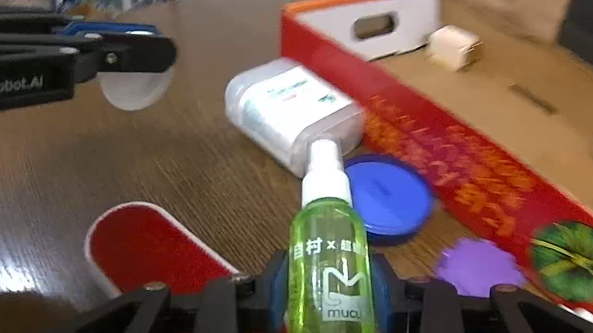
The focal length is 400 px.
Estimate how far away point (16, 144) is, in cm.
27.0
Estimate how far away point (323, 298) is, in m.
0.115
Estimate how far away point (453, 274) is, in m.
0.207
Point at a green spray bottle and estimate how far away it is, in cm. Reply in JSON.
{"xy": [332, 284], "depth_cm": 11.9}
